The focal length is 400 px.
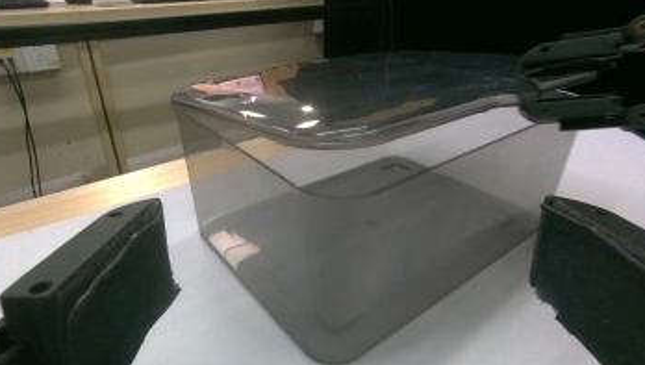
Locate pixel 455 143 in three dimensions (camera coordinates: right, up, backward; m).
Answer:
(0.119, 0.035, -0.365)

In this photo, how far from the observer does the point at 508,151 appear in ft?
0.693

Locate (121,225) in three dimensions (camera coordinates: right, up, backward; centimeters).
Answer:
(-3.9, -0.8, -7.7)

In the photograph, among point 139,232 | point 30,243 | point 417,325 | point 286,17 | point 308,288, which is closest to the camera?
point 139,232

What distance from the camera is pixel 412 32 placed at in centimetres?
148.2

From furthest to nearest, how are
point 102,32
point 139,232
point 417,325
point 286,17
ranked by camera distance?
point 286,17 > point 102,32 > point 417,325 > point 139,232

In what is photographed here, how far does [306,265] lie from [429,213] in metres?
0.061

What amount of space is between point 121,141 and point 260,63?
2.022 ft

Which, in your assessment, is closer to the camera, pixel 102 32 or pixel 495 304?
pixel 495 304

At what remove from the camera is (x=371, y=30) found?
4.703ft

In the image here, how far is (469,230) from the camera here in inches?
8.77

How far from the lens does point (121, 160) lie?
4.607 feet

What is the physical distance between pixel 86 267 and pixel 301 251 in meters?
0.115

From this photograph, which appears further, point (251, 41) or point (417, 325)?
point (251, 41)

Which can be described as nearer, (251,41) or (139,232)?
(139,232)

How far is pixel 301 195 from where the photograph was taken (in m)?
0.159

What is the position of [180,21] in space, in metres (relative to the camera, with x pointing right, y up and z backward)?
(-0.359, 0.408, -1.010)

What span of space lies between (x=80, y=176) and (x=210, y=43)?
66.5 centimetres

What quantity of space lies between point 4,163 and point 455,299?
137.7cm

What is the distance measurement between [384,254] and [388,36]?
1.404 metres

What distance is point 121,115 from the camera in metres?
1.358

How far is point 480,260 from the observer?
0.251 meters

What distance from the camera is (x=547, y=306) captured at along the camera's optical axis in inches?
9.31
